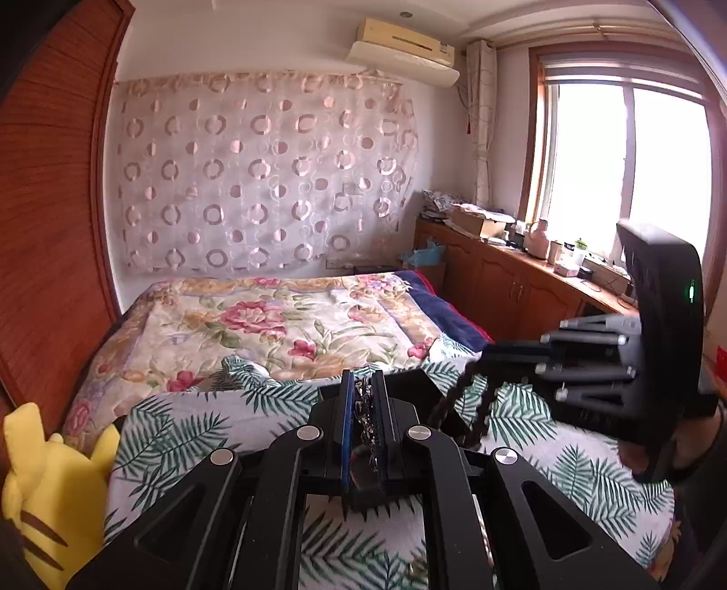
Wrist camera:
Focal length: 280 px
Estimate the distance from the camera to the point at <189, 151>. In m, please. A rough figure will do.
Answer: 1.4 metres
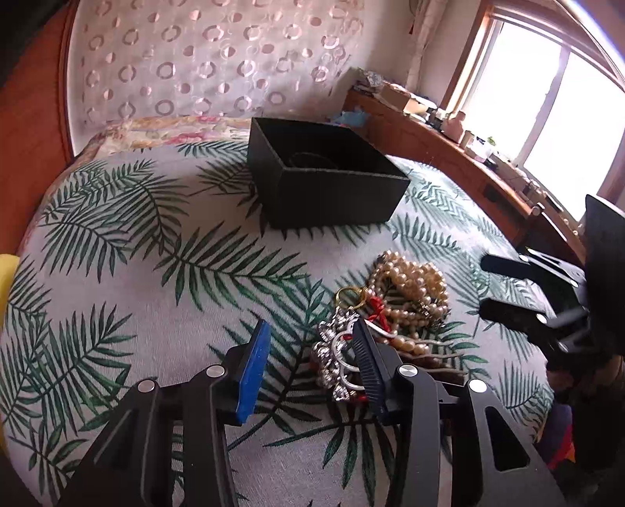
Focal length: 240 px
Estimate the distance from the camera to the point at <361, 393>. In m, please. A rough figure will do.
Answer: 0.1 metres
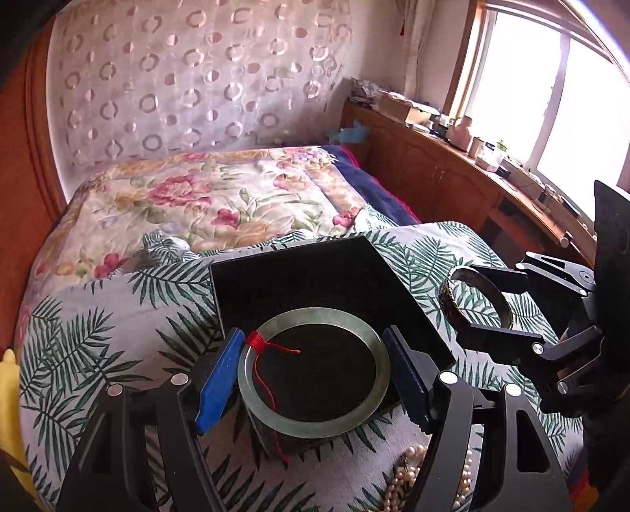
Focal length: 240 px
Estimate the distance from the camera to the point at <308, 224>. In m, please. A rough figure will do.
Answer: 0.8 metres
